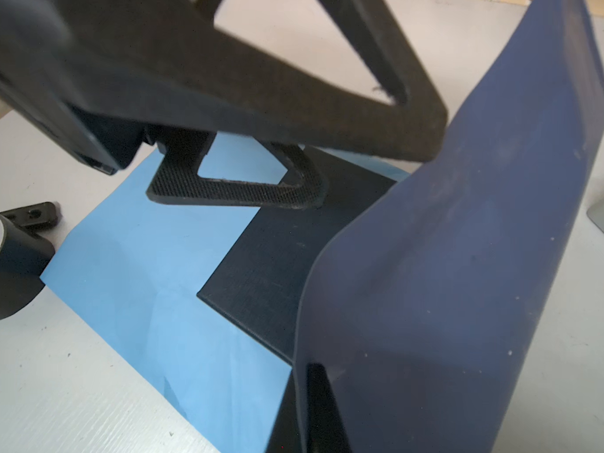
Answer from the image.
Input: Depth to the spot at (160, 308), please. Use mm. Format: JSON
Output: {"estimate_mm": 259}
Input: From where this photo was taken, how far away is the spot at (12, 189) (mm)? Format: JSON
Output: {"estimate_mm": 356}
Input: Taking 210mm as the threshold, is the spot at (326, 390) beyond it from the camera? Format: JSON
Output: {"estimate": false}
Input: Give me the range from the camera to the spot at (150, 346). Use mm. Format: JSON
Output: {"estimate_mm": 246}
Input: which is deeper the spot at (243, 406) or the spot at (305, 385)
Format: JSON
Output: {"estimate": "spot at (243, 406)"}
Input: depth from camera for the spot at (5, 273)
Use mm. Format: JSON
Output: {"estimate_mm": 260}
